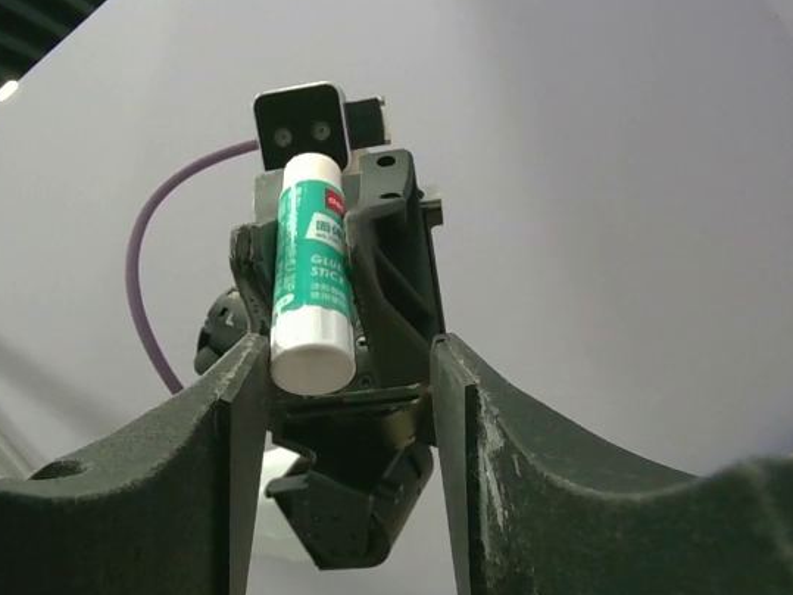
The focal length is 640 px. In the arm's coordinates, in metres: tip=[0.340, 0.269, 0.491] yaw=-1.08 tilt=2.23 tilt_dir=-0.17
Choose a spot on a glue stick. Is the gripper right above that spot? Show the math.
Glue stick: pixel (312, 305)
Where the gripper would land: (349, 391)
Gap right in the picture: about 0.006 m, after correcting for the viewing angle (in raw pixels, the point is left of the landing spot)
Gap up in the picture: about -0.002 m
Picture right, in the arm's axes = (cos(yaw), sin(yaw)) = (cos(-1.08), sin(-1.08)) = (0.471, -0.882)
Picture up, in the arm's axes = (-sin(yaw), cos(yaw)) = (0.882, 0.471)
Move = gap right * picture right + gap up * picture up = 0.006 * (0.471, -0.882) + (-0.002) * (0.882, 0.471) = (0.001, -0.006) m
Target = tip + move = (0.340, 0.269) + (0.001, -0.006) = (0.341, 0.263) m
Distance to move = sqrt(0.001^2 + (-0.006)^2) = 0.006 m
Lined up (within 0.02 m)? 0.006 < 0.02, so yes
